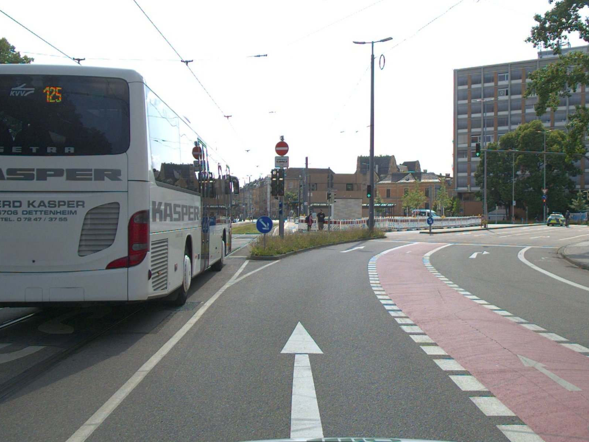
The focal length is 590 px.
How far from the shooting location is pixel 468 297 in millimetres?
11884

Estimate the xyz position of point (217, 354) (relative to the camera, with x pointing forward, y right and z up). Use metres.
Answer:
(6.65, -0.85, -1.41)

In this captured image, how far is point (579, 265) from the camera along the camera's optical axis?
20.9 metres

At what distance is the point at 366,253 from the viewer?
958 inches

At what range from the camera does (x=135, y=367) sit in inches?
238

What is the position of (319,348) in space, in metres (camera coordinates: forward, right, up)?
(7.02, 0.30, -1.44)

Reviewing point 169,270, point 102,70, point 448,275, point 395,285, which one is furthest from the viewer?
point 448,275

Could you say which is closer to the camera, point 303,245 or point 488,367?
point 488,367

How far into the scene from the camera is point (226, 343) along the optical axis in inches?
286

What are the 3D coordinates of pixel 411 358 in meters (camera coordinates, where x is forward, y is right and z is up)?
(6.47, 1.28, -1.43)

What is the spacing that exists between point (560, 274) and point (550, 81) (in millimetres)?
17539

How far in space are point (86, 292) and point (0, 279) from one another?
960 mm

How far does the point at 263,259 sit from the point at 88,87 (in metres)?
13.4

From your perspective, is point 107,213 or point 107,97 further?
point 107,97

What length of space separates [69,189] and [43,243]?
0.66m

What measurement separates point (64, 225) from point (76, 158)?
76 centimetres

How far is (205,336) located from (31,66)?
374 cm

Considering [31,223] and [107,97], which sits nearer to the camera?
[31,223]

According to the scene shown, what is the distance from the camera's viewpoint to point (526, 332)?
8117 mm

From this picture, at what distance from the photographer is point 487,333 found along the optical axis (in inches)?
313

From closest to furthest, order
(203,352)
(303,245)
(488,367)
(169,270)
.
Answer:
1. (488,367)
2. (203,352)
3. (169,270)
4. (303,245)

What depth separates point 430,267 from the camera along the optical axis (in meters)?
18.5

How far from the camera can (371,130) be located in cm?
3807
